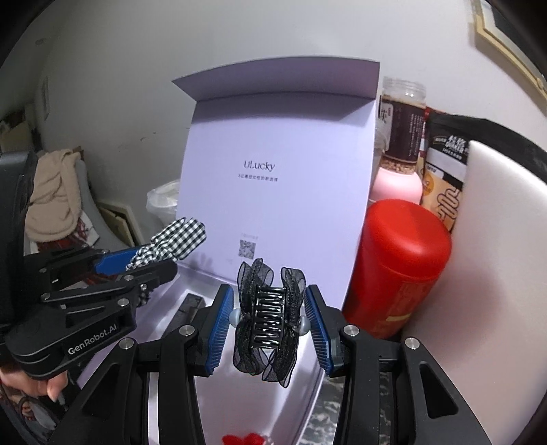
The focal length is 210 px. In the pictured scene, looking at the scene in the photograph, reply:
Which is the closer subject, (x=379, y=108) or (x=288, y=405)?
(x=288, y=405)

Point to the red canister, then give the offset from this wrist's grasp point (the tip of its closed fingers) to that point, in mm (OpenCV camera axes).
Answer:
[400, 270], offset (106, -6, 18)

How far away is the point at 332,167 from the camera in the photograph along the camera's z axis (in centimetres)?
18.4

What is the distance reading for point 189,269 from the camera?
0.854ft

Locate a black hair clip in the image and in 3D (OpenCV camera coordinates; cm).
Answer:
(268,317), at (0.0, 4.0, 9.6)

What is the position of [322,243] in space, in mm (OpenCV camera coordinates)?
(50, 10, 196)

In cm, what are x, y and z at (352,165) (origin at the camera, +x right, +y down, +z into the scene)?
(7.7, -6.3, 17.8)

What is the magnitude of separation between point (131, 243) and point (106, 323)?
931mm

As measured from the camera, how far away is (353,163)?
0.177m

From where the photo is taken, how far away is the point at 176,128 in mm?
434

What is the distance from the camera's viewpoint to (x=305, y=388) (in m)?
0.180

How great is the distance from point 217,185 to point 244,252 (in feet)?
0.267

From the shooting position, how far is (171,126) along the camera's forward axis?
0.435 meters

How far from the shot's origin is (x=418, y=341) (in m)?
0.061

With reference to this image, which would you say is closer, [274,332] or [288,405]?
[274,332]

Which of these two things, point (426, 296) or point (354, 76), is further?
point (426, 296)

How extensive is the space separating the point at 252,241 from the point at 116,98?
697mm

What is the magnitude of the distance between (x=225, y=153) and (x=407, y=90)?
228 millimetres

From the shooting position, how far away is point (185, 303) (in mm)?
255
